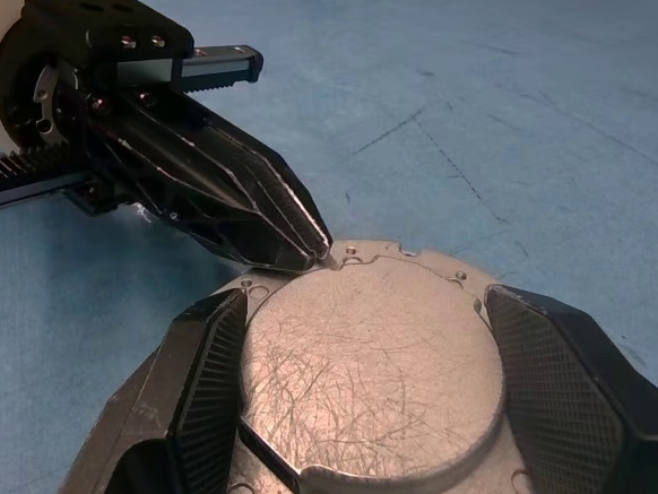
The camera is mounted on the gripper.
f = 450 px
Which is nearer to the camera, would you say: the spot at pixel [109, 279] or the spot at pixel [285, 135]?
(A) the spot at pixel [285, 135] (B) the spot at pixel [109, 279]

B

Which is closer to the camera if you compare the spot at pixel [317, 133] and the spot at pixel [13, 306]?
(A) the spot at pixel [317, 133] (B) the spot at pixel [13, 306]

B

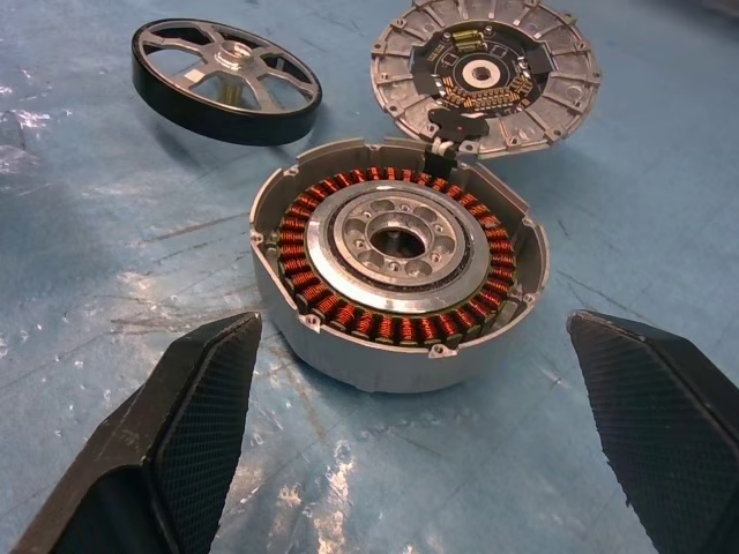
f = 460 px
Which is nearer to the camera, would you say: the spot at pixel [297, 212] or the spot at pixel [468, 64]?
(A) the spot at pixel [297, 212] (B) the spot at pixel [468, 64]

A

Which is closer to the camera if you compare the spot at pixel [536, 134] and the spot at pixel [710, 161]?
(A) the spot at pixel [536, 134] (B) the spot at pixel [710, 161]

A

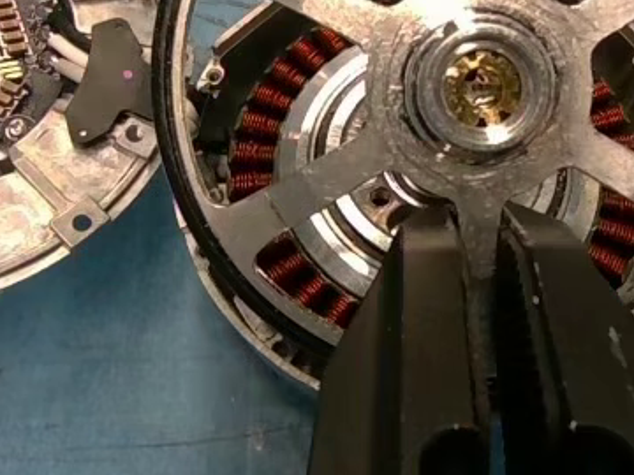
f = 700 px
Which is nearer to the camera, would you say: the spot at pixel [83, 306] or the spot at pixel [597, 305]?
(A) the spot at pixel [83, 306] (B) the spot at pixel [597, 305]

B

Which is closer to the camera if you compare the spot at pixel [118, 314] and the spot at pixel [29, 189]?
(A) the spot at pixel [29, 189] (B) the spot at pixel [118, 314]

A

